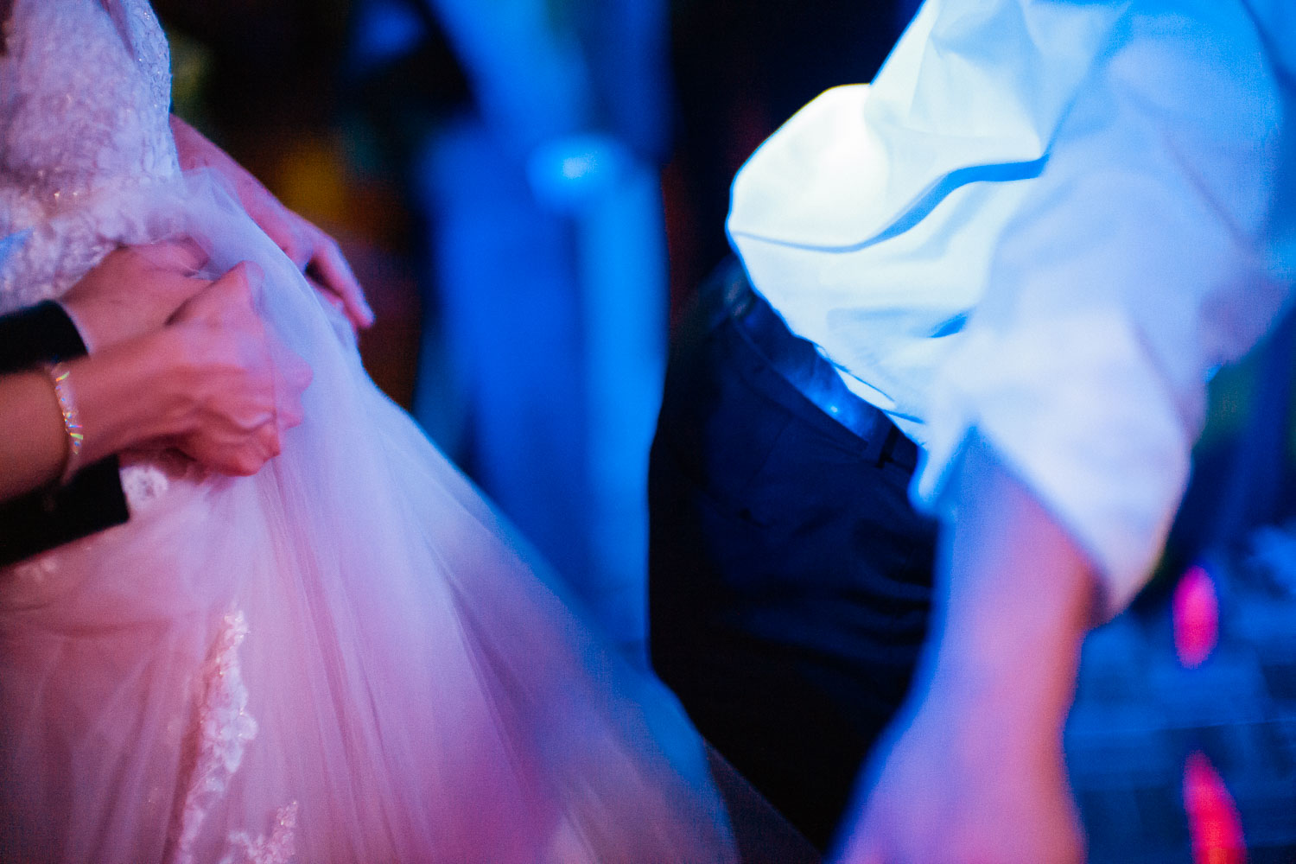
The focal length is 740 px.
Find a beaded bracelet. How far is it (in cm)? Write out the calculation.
Position in the image: (67, 419)
Edges: (60, 363), (74, 474)
Size in pixels = √((74 − 60)² + (474 − 363)²) = 112 px
Actual size ≈ 6.0 cm
Depth = focal length × actual size ÷ size in pixels = 740 × 6.0 ÷ 112 = 39.6 cm
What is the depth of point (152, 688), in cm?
44.7
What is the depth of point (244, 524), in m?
0.473
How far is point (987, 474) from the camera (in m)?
0.351
